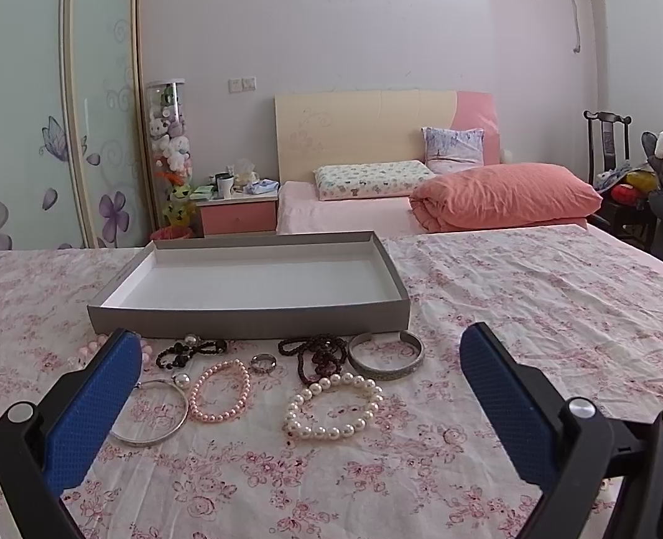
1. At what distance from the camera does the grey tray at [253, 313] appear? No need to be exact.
0.3 meters
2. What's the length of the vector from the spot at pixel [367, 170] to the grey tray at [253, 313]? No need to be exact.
1.9 meters
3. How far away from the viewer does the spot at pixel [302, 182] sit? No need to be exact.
2.3 meters
